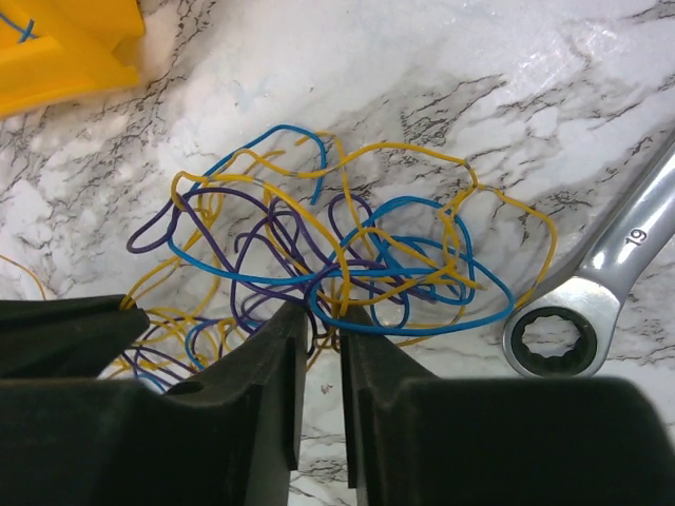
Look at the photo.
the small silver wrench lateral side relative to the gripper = right
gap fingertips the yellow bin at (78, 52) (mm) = 135
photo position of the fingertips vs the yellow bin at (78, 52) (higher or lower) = lower
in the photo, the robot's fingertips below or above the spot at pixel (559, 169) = below
